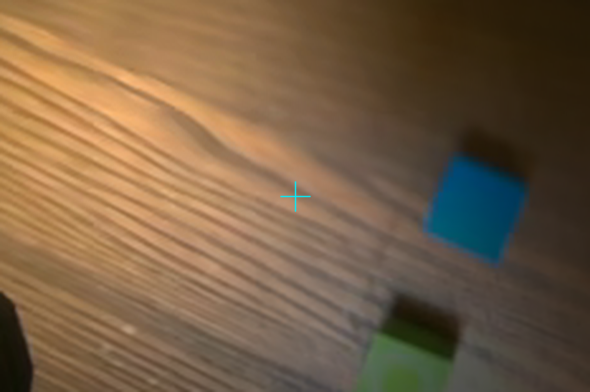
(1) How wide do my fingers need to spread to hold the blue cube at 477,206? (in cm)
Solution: 2.6 centimeters
